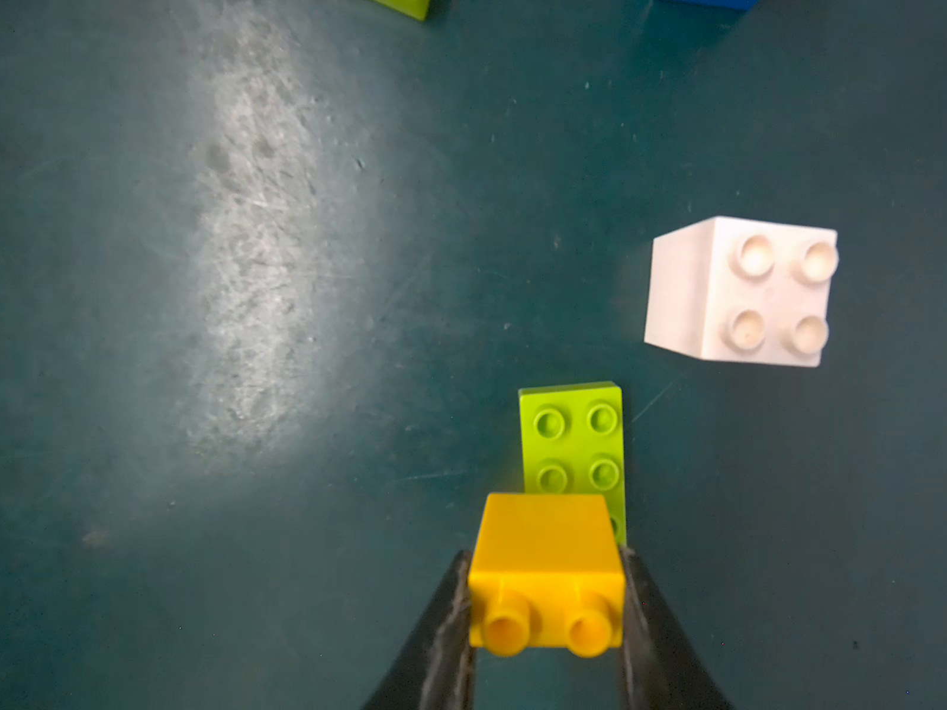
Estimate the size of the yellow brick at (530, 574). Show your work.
True span ≈ 3.1 cm
Opposite edges: (469, 574), (623, 576)
Apparent span = √((623 − 469)² + (576 − 574)²) = 154 px
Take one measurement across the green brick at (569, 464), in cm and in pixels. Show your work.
True span ≈ 3.1 cm
Opposite edges: (523, 467), (623, 462)
Apparent span = √((623 − 523)² + (467 − 462)²) = 100 px
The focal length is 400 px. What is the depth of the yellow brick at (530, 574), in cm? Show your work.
Distance = focal length × true span / apparent span = 400 × 3.1 / 154 = 8.1 cm
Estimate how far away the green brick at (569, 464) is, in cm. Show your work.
Distance = focal length × true span / apparent span = 400 × 3.1 / 100 = 12.4 cm
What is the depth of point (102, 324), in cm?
11.5
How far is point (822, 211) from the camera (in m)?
0.146
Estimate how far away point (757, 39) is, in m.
0.137
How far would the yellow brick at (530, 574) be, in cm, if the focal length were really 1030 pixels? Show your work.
Distance = focal length × true span / apparent span = 1030 × 3.1 / 154 = 20.7 cm
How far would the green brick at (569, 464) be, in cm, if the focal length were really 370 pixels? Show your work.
Distance = focal length × true span / apparent span = 370 × 3.1 / 100 = 11.5 cm
